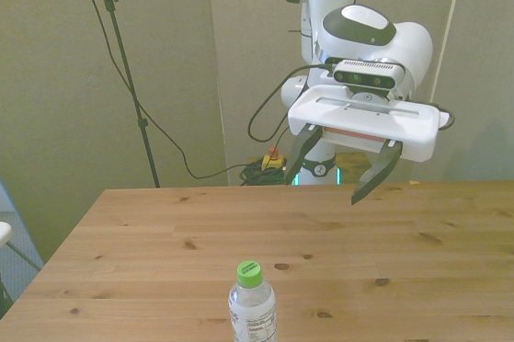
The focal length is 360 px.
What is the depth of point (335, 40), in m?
0.527
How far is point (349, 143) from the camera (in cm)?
48.7
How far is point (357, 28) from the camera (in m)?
0.511
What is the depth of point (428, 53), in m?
0.531
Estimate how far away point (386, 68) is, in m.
0.486
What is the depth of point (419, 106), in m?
0.460
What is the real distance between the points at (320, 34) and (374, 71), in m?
0.118
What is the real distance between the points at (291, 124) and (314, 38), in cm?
28.4
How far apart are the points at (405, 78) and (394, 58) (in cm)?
3.6
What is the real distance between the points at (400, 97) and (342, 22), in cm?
14.4
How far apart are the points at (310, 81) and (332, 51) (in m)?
0.082
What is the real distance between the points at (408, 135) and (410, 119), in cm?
3.0
